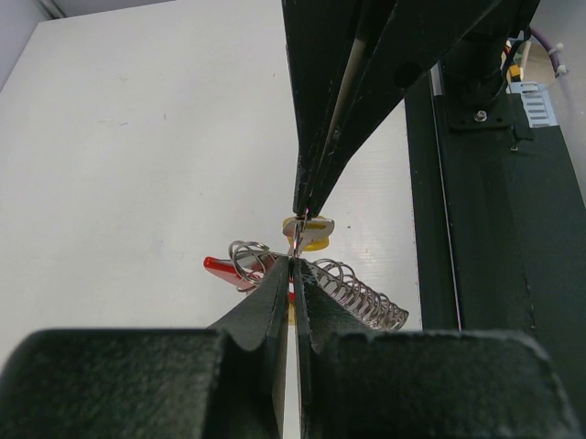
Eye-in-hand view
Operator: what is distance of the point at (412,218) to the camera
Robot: About 40 cm.
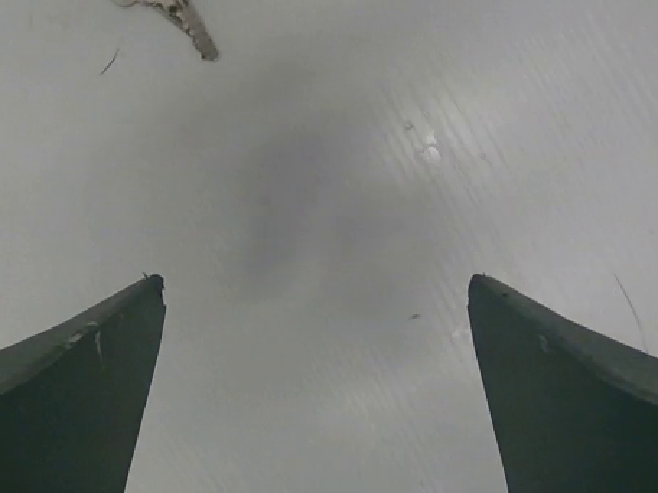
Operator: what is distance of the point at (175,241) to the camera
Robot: About 25 cm.
